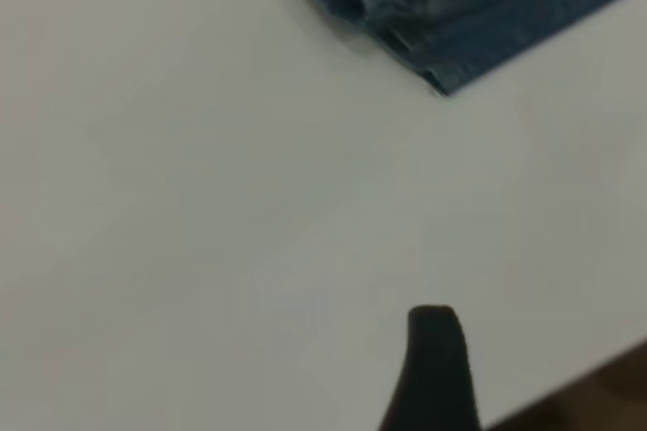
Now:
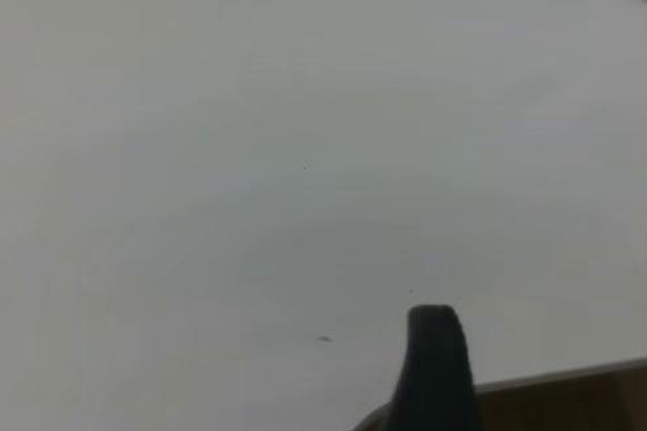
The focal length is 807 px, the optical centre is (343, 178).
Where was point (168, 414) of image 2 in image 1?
out of view
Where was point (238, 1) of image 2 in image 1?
[70, 234]
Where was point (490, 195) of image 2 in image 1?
[347, 353]
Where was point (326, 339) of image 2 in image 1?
out of view
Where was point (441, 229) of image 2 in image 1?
[316, 398]
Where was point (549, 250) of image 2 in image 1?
hidden
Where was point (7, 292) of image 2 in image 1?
out of view
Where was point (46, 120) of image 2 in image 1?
out of view
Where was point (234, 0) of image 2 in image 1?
[66, 234]
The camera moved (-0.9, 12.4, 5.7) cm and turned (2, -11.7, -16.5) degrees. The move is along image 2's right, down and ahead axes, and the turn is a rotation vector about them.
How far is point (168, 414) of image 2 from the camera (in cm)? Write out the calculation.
Match in image 1: out of view, so can't triangulate
Depth: about 37.6 cm
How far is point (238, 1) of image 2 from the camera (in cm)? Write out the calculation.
Match in image 1: (70, 234)
Lens distortion: small
Without the rotation = (70, 234) rotated by (-2, 11.7, 16.5) degrees = (233, 205)
Parallax in y = 205 - 1 = 204 px
Pixels from centre = 205 - 178 = 27 px
Depth = (focal length * move down - pixels from centre * move ahead) / parallax = (807 * 12.4 - 27 * 5.7) / 204 = (10006.8 - 153.9) / 204 = 9852.9 / 204 = 48.3 cm
